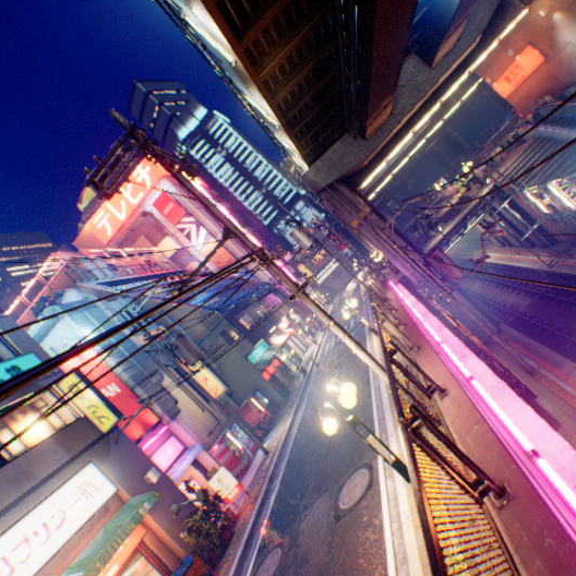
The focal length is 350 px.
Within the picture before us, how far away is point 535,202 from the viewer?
1976cm

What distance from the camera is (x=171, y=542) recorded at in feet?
40.5

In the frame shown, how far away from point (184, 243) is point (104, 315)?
94.3 feet

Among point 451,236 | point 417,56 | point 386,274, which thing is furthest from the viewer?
point 386,274

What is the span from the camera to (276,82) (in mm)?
11490

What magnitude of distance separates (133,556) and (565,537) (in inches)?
500

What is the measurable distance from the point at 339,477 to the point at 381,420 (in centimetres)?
193

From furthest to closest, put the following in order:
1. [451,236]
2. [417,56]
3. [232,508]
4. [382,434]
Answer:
[451,236], [417,56], [232,508], [382,434]

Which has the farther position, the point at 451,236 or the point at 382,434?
the point at 451,236

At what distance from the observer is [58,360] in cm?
175

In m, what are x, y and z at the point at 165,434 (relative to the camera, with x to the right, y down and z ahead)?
(-6.07, 7.28, 18.51)

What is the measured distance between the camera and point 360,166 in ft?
69.1

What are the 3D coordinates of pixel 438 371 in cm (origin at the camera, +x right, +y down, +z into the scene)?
(300, 164, 686)

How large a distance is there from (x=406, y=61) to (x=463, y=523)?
73.0ft

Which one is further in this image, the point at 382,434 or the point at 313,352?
the point at 313,352

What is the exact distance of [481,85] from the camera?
50.5 meters

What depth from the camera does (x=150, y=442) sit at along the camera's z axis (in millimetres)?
17460

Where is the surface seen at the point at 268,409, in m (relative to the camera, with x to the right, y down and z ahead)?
(-1.18, 8.03, 24.04)

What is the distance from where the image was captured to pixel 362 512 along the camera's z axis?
7.86 meters

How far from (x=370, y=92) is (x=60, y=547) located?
18.0 m

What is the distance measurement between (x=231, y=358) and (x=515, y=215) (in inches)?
839

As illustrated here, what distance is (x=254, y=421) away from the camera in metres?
22.9

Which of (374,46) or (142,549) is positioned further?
(142,549)
